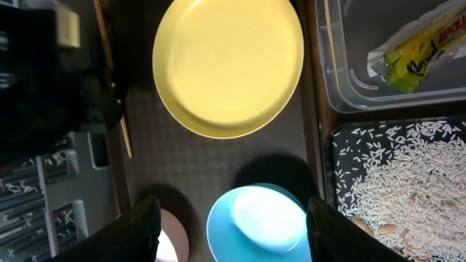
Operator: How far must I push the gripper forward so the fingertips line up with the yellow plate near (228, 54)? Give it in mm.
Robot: roughly 222 millimeters
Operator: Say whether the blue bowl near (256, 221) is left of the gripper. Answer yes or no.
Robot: no
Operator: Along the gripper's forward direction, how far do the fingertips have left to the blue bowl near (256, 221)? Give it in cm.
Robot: roughly 14.7 centimeters
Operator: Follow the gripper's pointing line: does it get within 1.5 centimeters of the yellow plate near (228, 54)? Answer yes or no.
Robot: no
